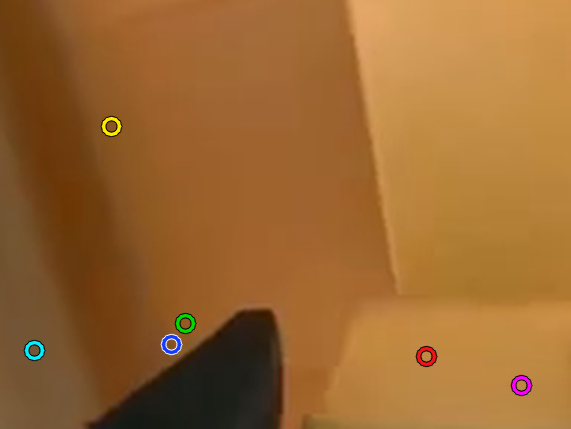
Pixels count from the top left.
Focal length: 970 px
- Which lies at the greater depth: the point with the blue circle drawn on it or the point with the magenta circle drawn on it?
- The point with the blue circle drawn on it
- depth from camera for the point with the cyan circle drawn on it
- 164 millimeters
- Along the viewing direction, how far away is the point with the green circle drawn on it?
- 174 millimeters
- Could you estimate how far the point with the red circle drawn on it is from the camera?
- 112 millimeters
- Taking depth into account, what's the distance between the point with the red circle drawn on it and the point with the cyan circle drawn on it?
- 79 millimeters
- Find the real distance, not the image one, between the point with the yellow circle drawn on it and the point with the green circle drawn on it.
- 37 millimeters
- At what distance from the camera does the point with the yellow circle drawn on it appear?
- 170 millimeters
